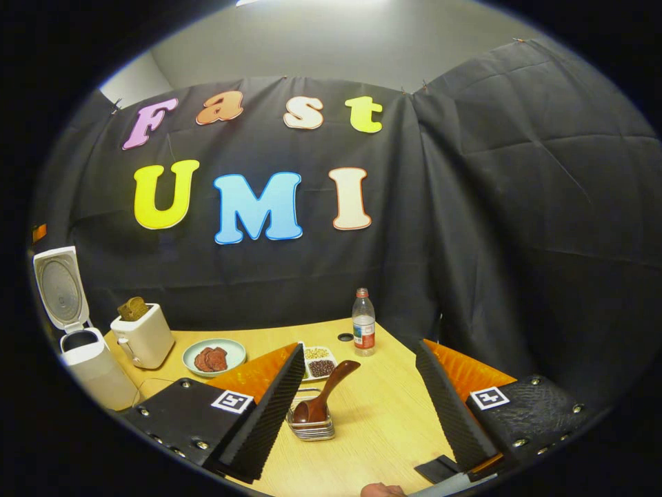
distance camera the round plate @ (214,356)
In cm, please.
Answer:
51.3
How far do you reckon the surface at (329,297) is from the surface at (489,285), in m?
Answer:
0.643
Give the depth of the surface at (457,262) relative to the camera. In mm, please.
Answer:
748
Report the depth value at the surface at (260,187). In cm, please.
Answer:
84.0
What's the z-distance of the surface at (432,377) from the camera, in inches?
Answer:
3.8
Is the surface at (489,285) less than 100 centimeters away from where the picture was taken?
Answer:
yes
